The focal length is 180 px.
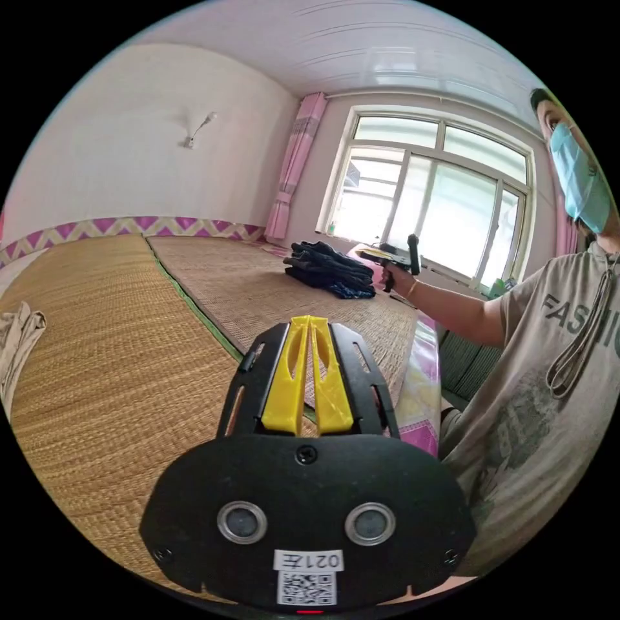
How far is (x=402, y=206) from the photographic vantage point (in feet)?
4.908

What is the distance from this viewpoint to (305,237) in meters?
1.999

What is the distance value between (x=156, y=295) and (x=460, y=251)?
2075 mm

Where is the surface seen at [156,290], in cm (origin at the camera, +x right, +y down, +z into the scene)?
(-41.1, -5.8, 37.3)

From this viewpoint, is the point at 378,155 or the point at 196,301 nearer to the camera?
the point at 196,301

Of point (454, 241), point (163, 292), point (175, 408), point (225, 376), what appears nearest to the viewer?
point (175, 408)

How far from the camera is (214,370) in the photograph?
0.235m

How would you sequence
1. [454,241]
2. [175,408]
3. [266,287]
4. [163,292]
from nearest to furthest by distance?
[175,408], [163,292], [266,287], [454,241]

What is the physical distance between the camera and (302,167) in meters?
1.775

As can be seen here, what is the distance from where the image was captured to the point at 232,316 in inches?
15.25

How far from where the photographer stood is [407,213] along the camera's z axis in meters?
1.490

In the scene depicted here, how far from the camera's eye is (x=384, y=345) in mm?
470

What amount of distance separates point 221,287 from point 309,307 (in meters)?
0.282

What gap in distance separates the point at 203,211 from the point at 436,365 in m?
2.205

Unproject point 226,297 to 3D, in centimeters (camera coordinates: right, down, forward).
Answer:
(-23.8, -4.2, 46.9)

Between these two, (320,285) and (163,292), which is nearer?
(163,292)

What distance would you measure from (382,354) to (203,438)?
1.306 feet

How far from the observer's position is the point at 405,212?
1.498 meters

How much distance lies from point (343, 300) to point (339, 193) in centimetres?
169.5

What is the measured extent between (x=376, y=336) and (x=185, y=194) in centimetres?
202.5

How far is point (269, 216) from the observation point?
2.023 meters

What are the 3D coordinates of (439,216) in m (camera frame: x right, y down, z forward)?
(1.211, -0.919, 1.332)

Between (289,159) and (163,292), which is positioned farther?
(289,159)
